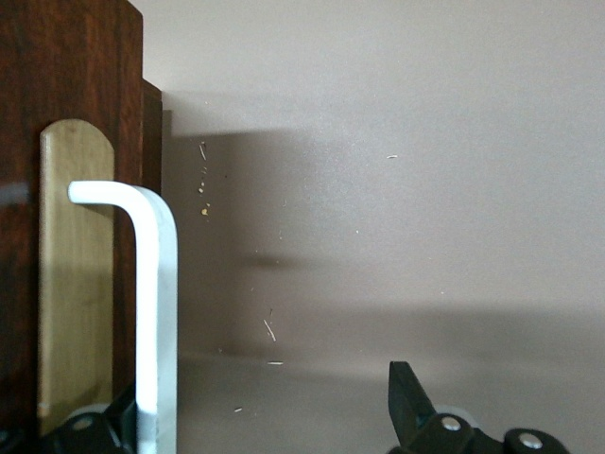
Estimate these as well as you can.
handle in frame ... True
